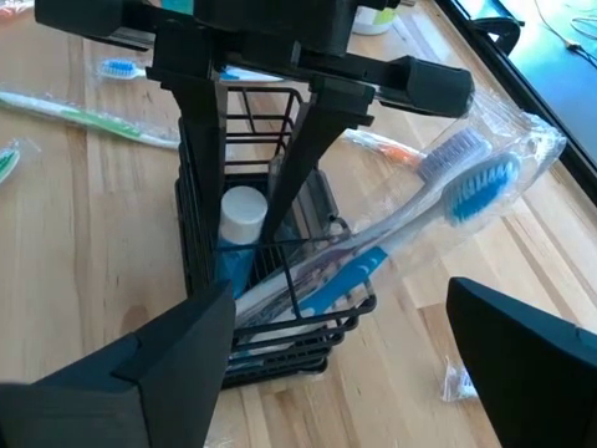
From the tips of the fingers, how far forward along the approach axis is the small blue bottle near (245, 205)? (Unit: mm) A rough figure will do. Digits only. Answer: 90
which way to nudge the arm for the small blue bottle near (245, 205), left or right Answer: left
